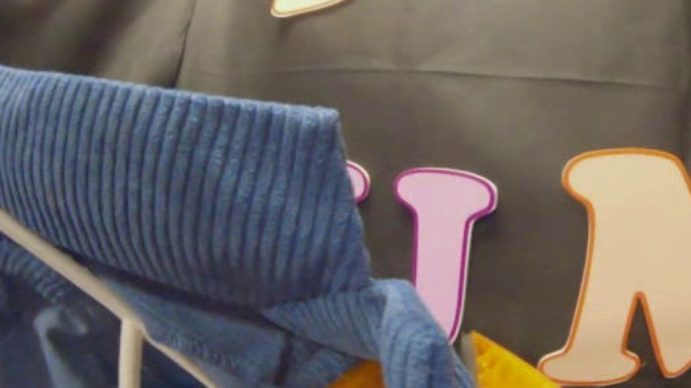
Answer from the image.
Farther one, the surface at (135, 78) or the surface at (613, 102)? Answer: The surface at (135, 78).
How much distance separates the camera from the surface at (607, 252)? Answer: Roughly 36.4 centimetres.
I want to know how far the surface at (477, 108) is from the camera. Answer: Roughly 45.5 centimetres.
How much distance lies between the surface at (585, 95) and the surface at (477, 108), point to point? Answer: Roughly 12.6 centimetres.
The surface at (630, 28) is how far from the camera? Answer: Roughly 36.4 centimetres.
